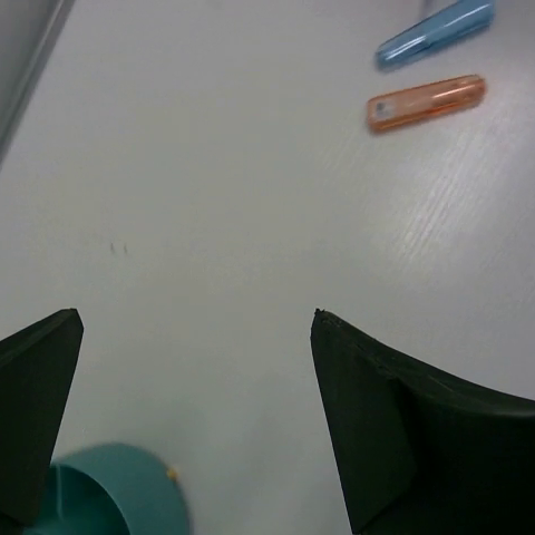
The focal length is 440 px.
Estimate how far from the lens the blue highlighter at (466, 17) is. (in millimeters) 329 mm
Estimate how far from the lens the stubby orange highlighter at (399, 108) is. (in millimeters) 344 mm
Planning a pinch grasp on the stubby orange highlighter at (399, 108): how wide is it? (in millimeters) 25 mm
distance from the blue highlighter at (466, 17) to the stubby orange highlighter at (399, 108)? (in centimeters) 8.0 cm
